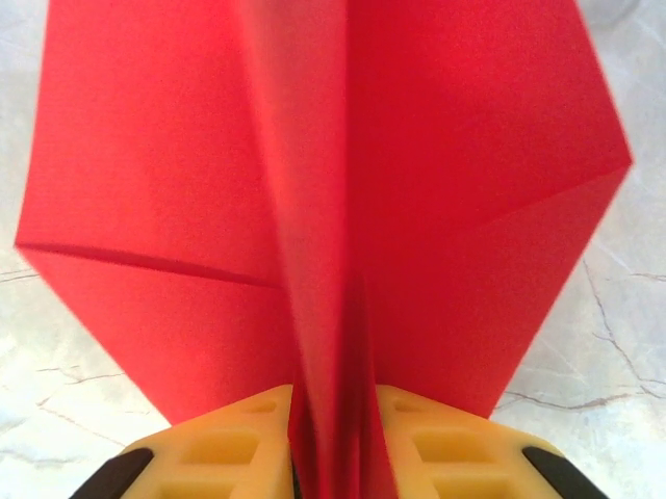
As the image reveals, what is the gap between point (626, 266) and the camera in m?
0.087

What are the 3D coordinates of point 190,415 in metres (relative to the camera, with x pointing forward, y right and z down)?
(0.097, -0.033, 0.039)

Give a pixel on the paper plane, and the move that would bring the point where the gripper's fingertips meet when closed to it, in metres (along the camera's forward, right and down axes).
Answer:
[342,187], offset (-0.008, 0.002, -0.048)

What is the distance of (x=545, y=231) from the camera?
8.4 centimetres

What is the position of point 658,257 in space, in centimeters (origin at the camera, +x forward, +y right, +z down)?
(8.7, 7.1, 0.1)

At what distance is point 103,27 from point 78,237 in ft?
0.147

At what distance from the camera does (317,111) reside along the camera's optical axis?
0.272 ft

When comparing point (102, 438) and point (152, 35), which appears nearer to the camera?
point (152, 35)

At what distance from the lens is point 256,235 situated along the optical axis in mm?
89

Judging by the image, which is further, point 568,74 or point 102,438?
point 102,438

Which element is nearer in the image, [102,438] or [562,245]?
[562,245]

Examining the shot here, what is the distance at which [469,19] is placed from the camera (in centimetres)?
7.8

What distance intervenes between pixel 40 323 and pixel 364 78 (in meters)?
0.098

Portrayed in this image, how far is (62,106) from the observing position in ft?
0.288

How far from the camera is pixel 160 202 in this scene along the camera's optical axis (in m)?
0.089

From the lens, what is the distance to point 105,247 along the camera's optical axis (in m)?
0.090

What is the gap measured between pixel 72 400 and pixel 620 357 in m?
0.135
